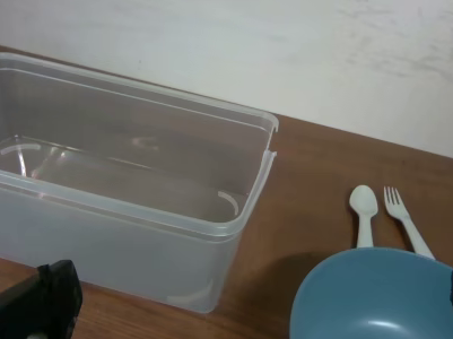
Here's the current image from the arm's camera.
The fork at (397, 209) is located 37.4 centimeters from the end effector's fingertips.
The side of the gripper that the blue bowl at (371, 304) is on is the right.
To be level with the blue bowl at (371, 304), the gripper must still advance 13.5 centimeters.
